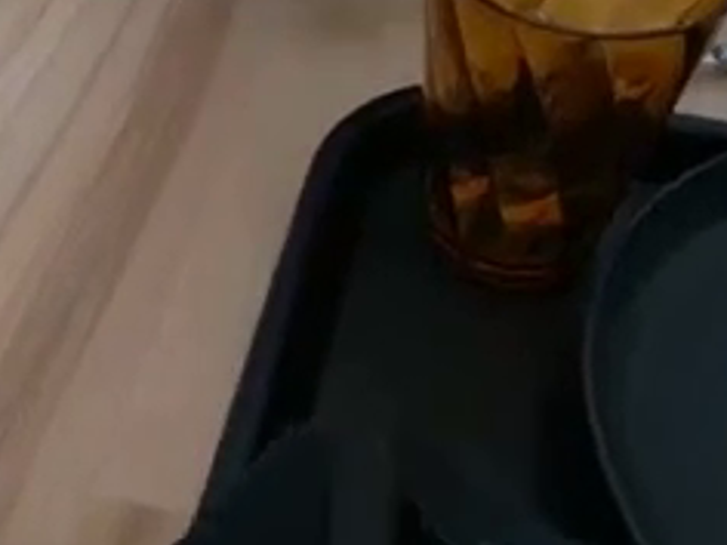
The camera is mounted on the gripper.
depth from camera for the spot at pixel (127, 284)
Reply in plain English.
Measured from the camera, the spot at pixel (127, 284) is 0.341 m away.
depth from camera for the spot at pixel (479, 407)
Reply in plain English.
Measured from the camera, the spot at pixel (479, 407) is 0.320 m away.
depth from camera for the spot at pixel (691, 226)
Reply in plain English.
Measured from the camera, the spot at pixel (691, 226) is 0.351 m away.
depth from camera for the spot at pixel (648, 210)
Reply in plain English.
Measured from the camera, the spot at pixel (648, 210) is 0.338 m away.
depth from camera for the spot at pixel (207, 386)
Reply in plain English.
Measured from the camera, the spot at pixel (207, 386) is 0.316 m away.
